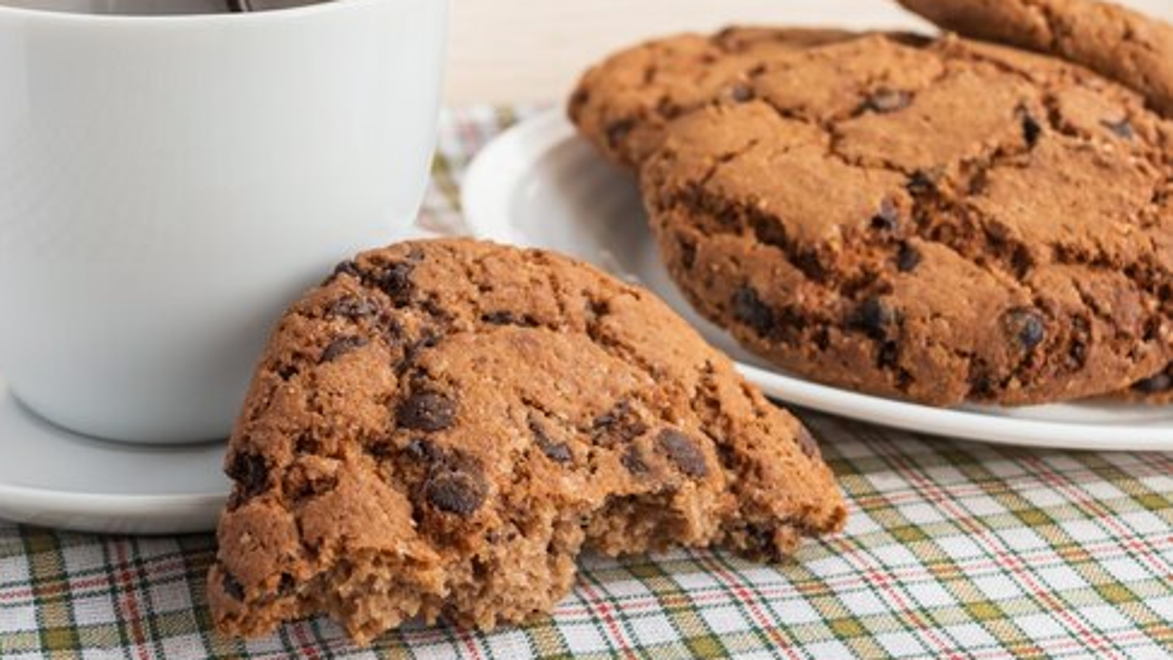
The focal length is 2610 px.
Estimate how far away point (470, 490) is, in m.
0.330
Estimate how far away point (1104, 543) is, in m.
0.367
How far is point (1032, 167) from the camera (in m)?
0.410
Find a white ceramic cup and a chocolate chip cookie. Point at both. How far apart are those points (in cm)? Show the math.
White ceramic cup: at (124, 140), depth ≈ 34.9 cm
Chocolate chip cookie: at (492, 446), depth ≈ 33.6 cm
Gap across the image ≈ 6.3 cm
Depth gap = 34.9 - 33.6 = 1.3 cm
Distance = sqrt(gap across the image^2 + depth gap^2) = sqrt(6.3^2 + 1.3^2) = 6.4 cm
